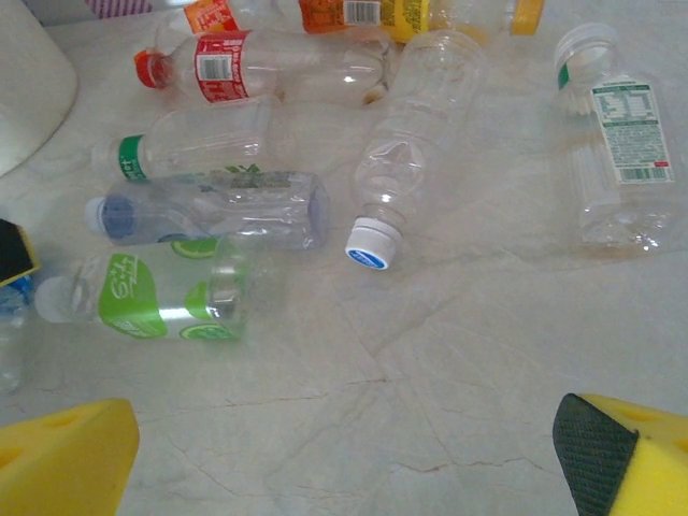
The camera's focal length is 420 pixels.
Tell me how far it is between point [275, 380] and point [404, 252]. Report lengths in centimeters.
11.9 cm
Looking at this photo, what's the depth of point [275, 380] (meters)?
0.265 m
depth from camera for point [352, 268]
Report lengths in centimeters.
29.1 cm
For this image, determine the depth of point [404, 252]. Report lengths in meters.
0.288 m
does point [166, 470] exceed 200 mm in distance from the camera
yes
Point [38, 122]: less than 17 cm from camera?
no
